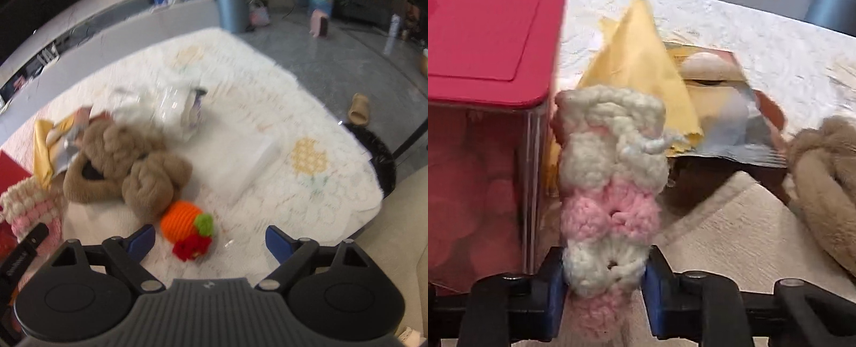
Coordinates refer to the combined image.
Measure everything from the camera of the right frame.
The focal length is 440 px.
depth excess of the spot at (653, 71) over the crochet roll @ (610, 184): 4.0 in
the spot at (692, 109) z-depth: 8.5 in
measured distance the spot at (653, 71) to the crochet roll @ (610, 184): 4.6 in
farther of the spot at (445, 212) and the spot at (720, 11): The spot at (720, 11)
